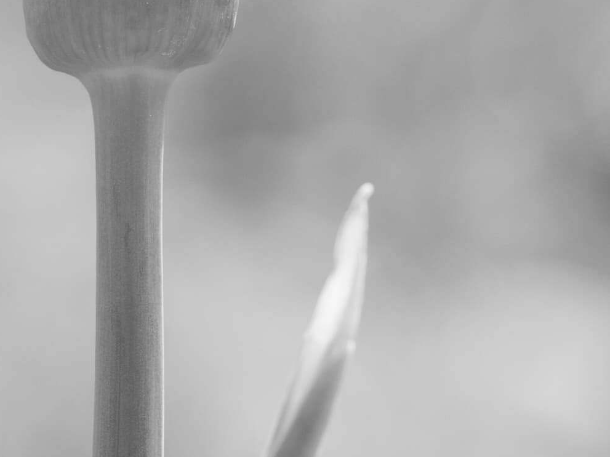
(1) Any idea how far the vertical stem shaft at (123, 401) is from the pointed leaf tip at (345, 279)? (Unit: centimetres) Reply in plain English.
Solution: Roughly 2.8 cm in a straight line.
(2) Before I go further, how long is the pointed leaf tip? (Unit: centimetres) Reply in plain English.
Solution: Approximately 1.9 cm.
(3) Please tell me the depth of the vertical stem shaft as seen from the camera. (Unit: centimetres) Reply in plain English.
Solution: 22.9 cm from the camera.
